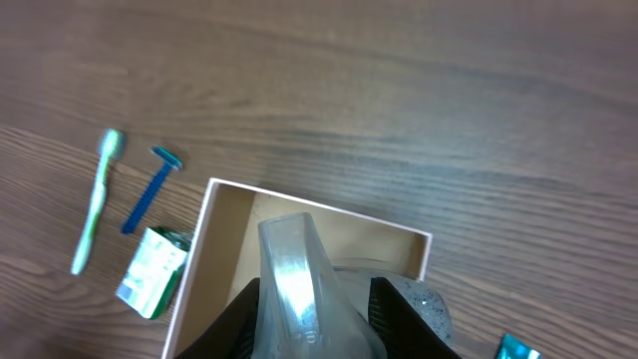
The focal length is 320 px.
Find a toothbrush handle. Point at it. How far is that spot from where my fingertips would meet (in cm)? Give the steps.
Where the fingertips would meet: at (315, 297), depth ≈ 9.5 cm
Toothbrush handle: at (98, 195), depth ≈ 40.0 cm
Forward = object depth − fingertip depth = 40.0 − 9.5 = 30.5 cm
Right of the fingertips ≈ -27.1 cm
Down from the fingertips ≈ -1.3 cm
Total distance = √(forward² + right² + down²) = √(30.5² + (-27.1)² + (-1.3)²) = 40.8 cm
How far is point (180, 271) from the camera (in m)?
0.357
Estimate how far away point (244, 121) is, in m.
0.390
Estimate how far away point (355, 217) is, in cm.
34.8
